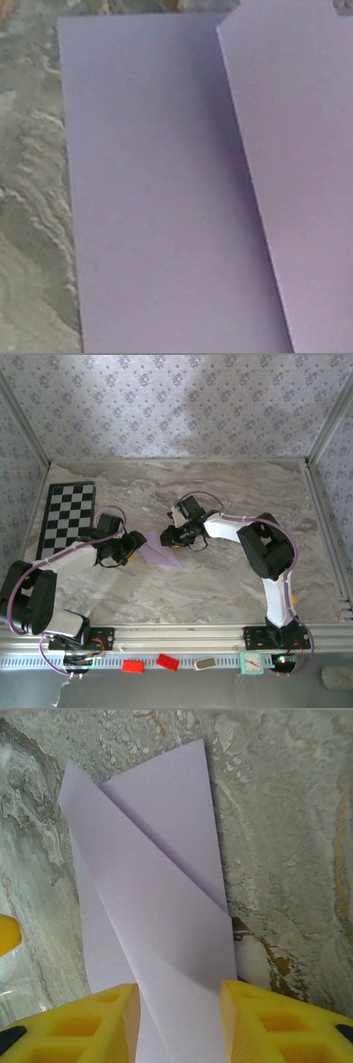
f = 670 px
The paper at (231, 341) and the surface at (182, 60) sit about 63 millimeters from each other.
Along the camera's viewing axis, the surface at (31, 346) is 116 millimeters out.
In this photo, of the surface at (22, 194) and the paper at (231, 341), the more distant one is the paper at (231, 341).
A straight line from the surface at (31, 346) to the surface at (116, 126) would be 41 millimeters long.
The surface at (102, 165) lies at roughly 116 millimeters from the camera.
